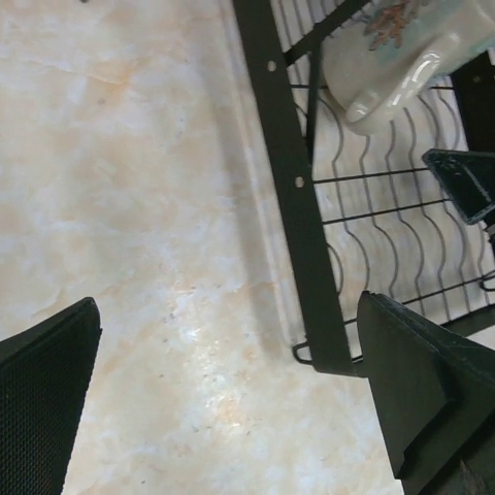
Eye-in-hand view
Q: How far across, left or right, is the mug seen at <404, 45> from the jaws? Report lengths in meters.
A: right by 0.132 m
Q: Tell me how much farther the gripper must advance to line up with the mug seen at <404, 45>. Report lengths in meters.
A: 0.262 m
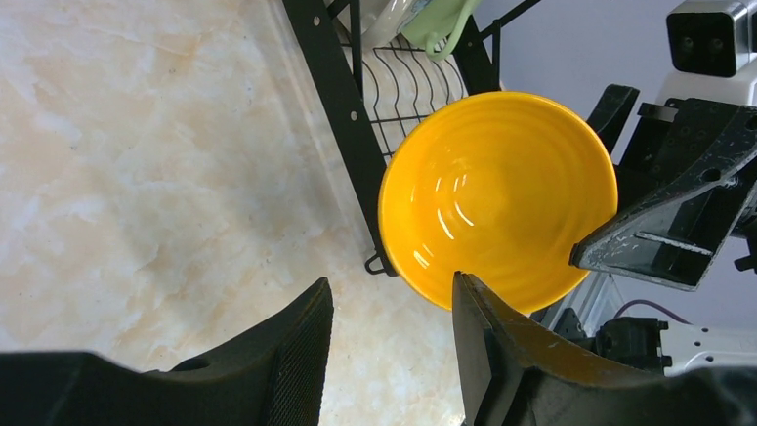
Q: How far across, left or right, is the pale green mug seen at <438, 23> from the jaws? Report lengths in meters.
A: right by 0.048 m
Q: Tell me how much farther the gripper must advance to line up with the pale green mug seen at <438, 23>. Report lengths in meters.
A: 0.434 m
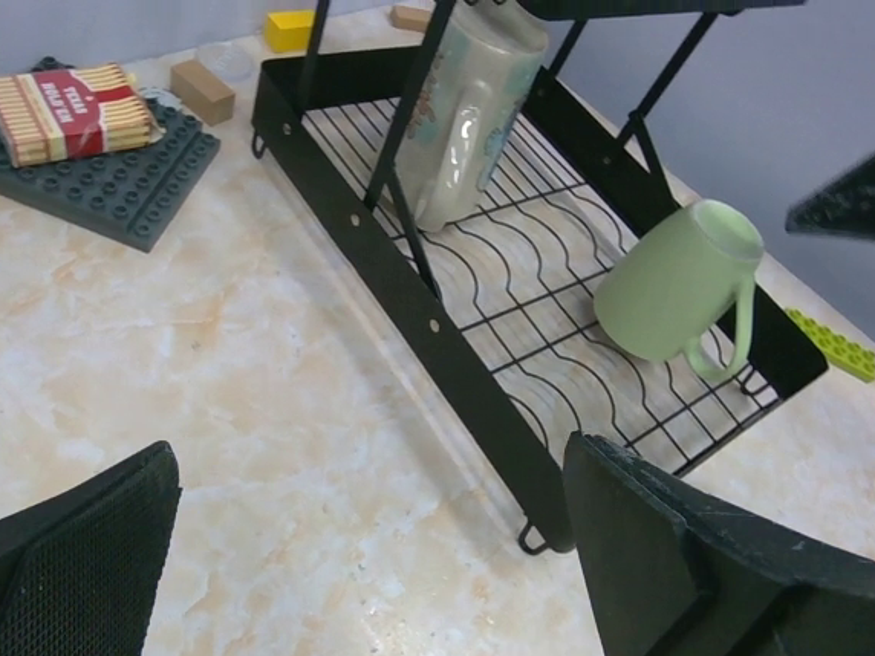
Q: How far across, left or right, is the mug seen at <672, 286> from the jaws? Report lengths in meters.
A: right by 0.203 m
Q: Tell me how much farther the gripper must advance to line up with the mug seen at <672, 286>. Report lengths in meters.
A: 0.258 m
